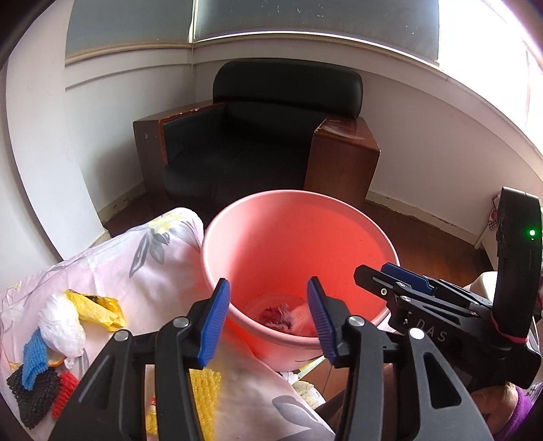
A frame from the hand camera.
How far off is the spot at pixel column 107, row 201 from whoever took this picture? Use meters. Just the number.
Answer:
0.955
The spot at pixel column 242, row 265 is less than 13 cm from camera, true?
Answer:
no
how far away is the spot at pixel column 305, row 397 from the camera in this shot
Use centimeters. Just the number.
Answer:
41.2
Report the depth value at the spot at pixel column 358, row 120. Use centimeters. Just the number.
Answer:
82.5
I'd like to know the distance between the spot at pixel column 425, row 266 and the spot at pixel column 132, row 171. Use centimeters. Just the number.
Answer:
179.5
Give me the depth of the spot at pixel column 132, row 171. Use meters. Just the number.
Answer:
1.067
